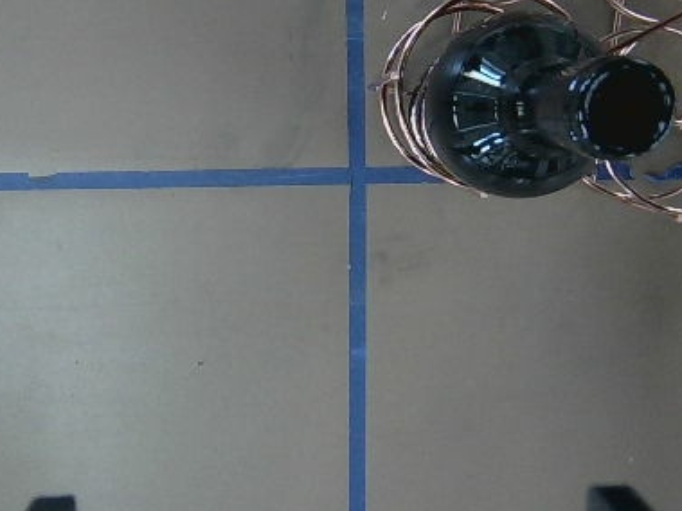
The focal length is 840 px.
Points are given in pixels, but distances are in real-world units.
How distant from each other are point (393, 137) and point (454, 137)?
14.3cm

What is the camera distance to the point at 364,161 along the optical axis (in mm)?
480

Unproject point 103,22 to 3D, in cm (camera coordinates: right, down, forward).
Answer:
(-13.4, -13.2, 45.8)

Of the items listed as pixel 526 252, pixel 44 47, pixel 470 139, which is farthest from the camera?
pixel 526 252

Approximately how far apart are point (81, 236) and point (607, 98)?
0.337m

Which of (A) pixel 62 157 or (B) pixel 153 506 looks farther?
(B) pixel 153 506

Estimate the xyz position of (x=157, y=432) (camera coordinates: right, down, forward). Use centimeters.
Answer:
(-11.0, 10.6, 49.9)

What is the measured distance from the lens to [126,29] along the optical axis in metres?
0.460

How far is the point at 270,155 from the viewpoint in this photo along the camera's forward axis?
47.6 cm

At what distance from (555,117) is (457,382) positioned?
28.3cm

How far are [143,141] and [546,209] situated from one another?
0.768ft

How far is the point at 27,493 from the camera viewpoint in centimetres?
50.1

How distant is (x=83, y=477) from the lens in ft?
1.646

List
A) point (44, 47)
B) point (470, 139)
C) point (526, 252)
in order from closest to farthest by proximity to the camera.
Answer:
point (470, 139)
point (44, 47)
point (526, 252)

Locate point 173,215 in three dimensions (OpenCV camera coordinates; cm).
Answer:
(-9.7, -2.3, 47.9)

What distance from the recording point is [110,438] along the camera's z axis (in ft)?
1.635

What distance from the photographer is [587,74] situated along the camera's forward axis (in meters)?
0.226

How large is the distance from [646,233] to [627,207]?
18 millimetres

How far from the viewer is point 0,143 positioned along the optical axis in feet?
1.530

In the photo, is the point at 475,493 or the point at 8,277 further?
the point at 475,493

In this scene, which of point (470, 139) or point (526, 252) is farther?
point (526, 252)

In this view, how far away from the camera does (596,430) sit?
1.682 ft

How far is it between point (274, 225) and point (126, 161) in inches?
3.67
